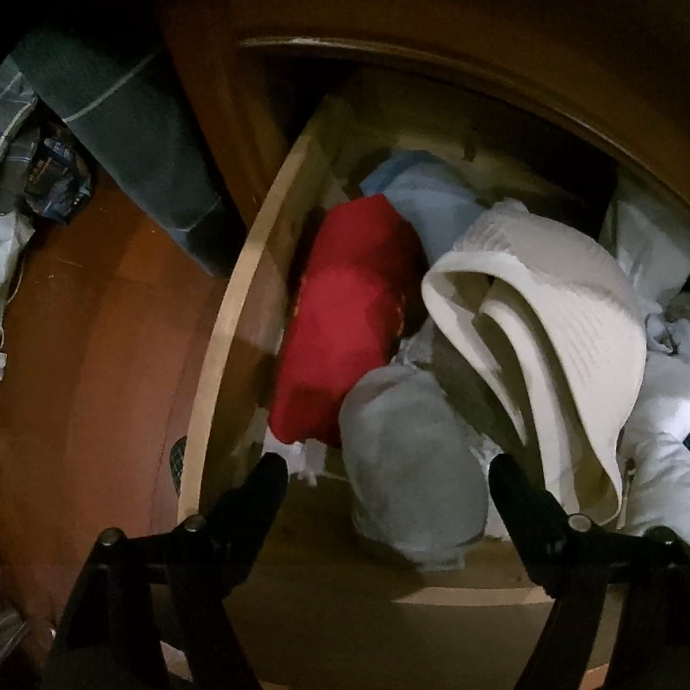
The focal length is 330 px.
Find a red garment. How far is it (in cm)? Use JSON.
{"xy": [364, 264], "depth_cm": 14.2}
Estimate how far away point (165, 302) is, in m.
0.46
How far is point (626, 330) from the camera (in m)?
0.11
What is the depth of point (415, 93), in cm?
17.4
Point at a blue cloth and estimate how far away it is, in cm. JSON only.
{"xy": [423, 188], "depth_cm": 17.2}
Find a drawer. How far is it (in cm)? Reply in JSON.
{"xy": [319, 614], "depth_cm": 9.6}
